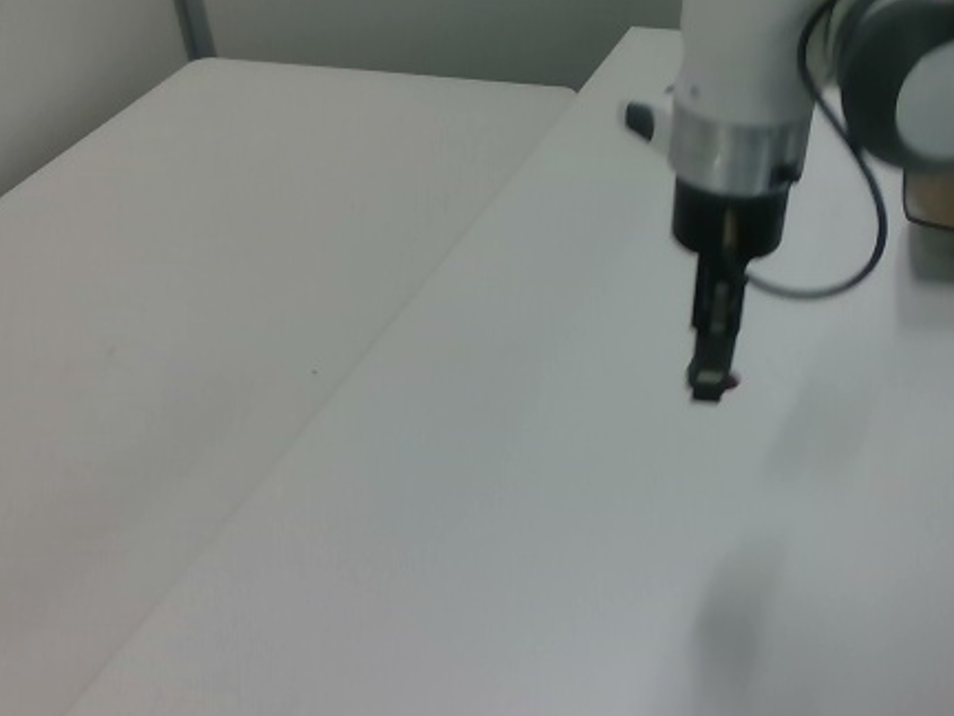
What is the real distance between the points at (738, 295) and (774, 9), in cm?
20.9
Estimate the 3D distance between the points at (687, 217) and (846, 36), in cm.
16.3
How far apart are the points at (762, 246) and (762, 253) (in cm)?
0.5
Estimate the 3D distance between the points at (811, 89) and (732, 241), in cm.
10.7
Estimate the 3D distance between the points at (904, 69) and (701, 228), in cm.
19.4
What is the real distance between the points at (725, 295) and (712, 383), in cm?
8.4
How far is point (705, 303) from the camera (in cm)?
89.2
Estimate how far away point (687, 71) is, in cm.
81.5
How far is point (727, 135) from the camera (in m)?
0.809
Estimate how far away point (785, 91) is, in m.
0.797
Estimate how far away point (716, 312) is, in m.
0.877
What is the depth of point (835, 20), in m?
0.776
